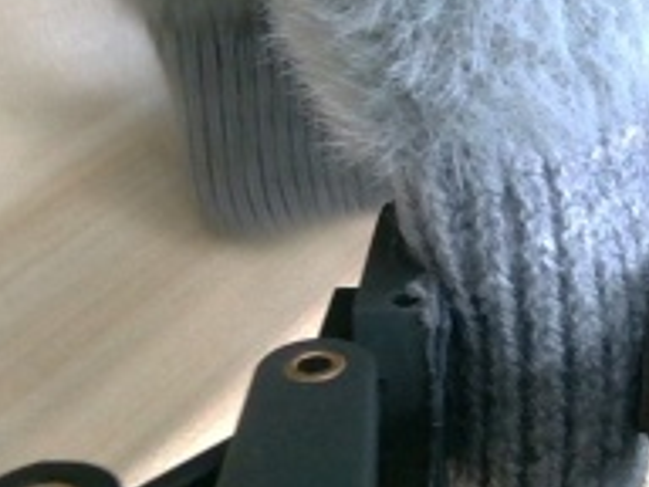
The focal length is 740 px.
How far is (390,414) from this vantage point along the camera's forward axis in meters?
0.080

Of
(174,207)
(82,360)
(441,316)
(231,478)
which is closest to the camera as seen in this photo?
(231,478)

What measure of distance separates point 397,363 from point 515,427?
18 mm

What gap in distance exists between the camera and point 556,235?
8.1 cm

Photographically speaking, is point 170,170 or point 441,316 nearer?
point 441,316

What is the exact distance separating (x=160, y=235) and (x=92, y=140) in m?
0.028

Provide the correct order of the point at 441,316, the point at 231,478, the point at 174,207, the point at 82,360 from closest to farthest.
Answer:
the point at 231,478 → the point at 441,316 → the point at 82,360 → the point at 174,207

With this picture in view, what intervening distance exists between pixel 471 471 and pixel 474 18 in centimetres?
5.2

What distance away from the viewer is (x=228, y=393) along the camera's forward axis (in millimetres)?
186

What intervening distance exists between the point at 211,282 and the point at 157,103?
4.9 cm

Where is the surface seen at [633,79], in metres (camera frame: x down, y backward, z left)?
(-0.019, -0.079, -0.035)

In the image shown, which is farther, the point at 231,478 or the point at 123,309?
the point at 123,309

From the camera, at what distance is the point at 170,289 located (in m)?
0.188

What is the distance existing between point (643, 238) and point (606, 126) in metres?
0.015

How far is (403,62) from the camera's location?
0.256ft

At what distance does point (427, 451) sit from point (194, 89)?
4.42 inches

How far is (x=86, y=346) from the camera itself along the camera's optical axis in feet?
0.576

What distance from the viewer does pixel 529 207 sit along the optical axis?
3.20 inches

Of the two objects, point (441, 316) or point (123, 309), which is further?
point (123, 309)

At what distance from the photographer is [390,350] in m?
0.078

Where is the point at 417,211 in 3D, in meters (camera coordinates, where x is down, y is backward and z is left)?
(-0.004, -0.085, -0.011)

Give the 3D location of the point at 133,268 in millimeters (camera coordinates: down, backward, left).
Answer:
(6, -185, 43)

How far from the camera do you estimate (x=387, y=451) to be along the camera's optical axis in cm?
8.1
